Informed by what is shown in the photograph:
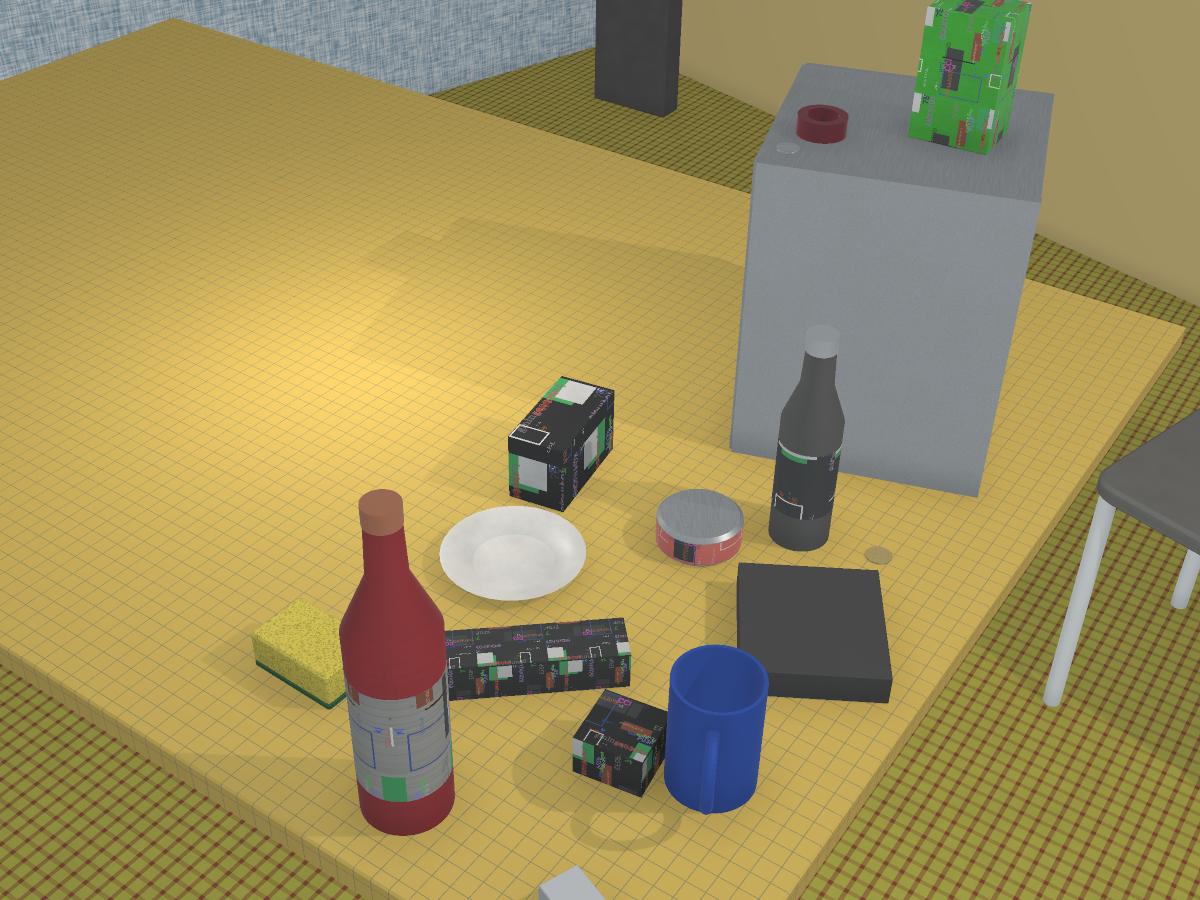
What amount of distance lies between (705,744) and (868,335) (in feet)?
1.62

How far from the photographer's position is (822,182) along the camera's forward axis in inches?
53.13

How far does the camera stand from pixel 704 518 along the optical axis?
140.6 centimetres

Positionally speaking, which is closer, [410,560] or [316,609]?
[316,609]

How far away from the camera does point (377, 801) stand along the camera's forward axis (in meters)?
1.12

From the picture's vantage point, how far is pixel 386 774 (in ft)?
3.60

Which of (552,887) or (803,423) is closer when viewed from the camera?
(552,887)

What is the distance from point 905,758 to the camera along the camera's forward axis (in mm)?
2319

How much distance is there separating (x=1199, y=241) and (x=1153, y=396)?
0.49m

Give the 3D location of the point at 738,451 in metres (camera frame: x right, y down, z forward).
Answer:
(0.147, 0.002, 1.552)

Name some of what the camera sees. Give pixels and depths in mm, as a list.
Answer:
- box (815, 631): 1288 mm
- can (699, 527): 1395 mm

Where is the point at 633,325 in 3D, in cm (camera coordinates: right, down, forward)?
(4.0, -15.0, 176.0)

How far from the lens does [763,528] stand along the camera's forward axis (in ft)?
4.76

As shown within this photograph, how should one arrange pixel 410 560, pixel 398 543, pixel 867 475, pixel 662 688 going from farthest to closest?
pixel 867 475, pixel 410 560, pixel 662 688, pixel 398 543

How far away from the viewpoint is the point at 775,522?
1422 mm

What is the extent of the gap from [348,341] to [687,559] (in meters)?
0.55

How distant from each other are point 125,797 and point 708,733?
1.42 metres

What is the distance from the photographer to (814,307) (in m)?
1.43
